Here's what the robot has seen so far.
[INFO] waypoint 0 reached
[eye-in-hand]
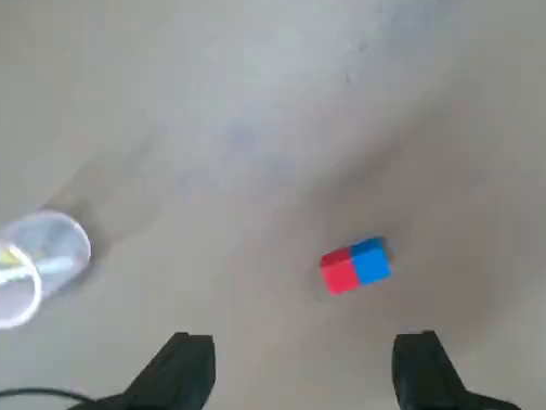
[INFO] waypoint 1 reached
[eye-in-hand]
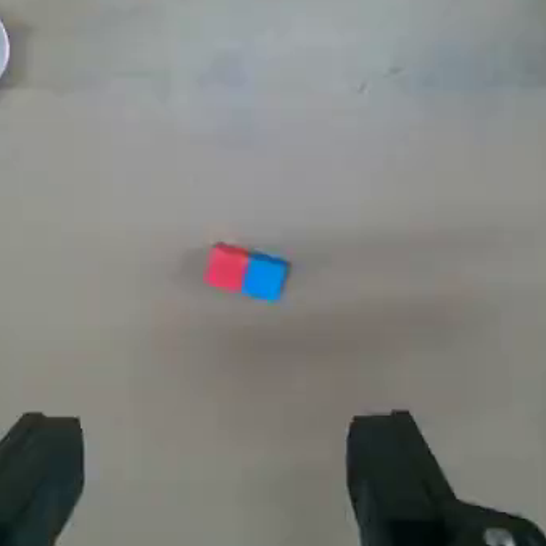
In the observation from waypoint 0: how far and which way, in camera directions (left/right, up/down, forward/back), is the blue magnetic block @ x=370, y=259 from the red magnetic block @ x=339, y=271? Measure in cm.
3.4 centimetres right, 1.3 centimetres up, 0.3 centimetres back
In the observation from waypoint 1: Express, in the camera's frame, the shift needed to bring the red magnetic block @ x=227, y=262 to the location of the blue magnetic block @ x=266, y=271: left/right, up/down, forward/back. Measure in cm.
3.6 centimetres right, 0.9 centimetres down, 0.0 centimetres back
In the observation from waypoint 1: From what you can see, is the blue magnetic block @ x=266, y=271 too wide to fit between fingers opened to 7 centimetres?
no
